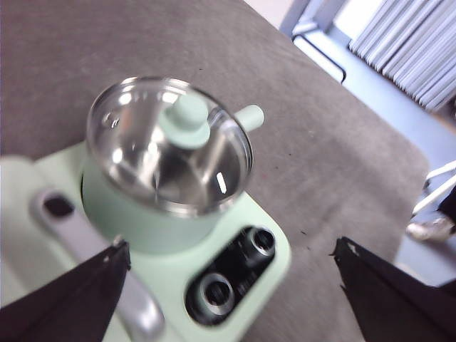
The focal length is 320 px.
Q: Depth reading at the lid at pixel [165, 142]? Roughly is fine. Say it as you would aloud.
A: eleven inches
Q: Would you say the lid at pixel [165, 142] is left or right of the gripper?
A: left
